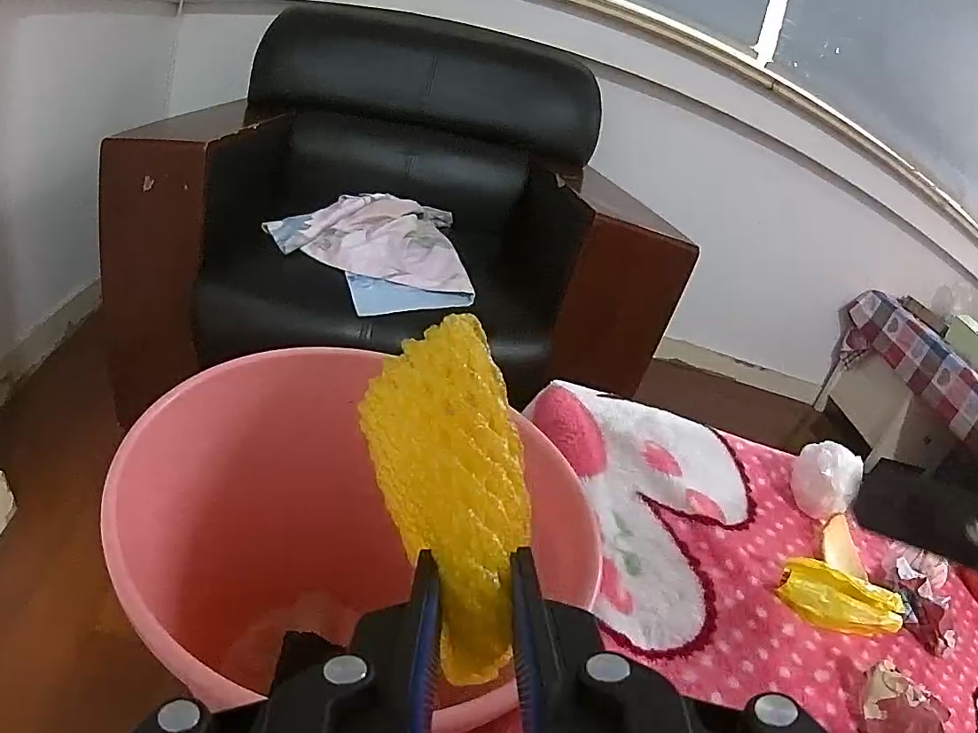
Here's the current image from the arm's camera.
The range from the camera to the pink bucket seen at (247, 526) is 12.4 inches.
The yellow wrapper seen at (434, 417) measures 1.2 inches across.
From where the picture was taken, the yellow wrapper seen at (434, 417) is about 4.9 inches away.
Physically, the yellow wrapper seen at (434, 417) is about 3.1 inches in length.
